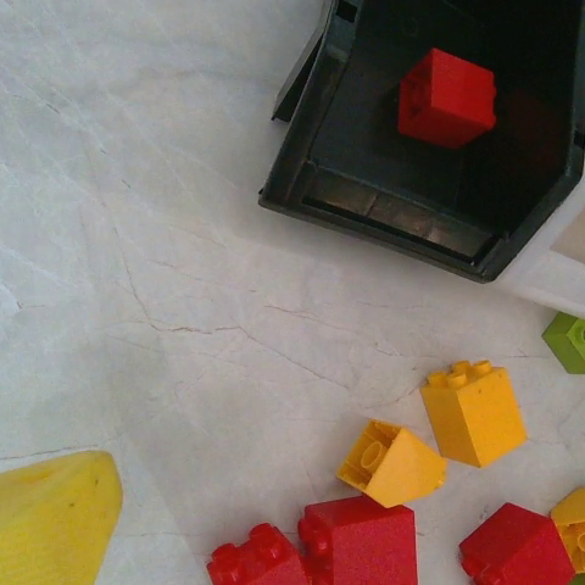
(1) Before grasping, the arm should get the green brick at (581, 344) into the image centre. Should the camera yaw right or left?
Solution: right
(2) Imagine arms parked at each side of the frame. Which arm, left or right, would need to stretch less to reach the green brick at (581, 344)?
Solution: right
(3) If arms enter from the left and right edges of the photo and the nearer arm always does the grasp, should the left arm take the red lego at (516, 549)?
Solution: no
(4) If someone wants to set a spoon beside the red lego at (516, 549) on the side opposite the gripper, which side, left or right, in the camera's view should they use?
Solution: right
